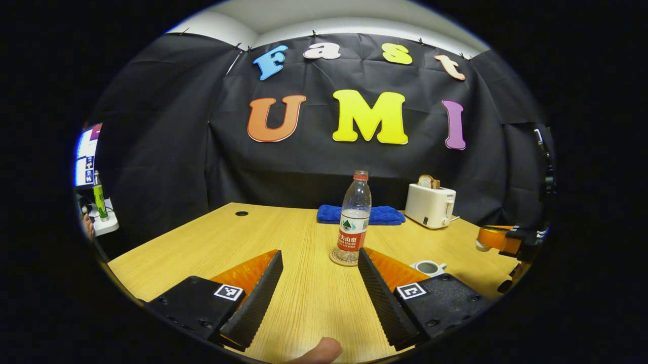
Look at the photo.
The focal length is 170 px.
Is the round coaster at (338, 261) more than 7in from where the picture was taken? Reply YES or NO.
YES
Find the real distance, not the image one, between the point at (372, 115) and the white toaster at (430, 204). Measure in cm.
approx 46.0cm
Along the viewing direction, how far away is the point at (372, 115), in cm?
The point at (372, 115) sits about 59.5cm away.
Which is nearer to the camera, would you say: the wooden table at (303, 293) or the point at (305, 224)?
The nearer one is the wooden table at (303, 293).
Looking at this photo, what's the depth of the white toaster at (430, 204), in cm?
Depth: 44.9cm.
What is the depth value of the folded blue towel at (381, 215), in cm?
Roughly 55.5cm.
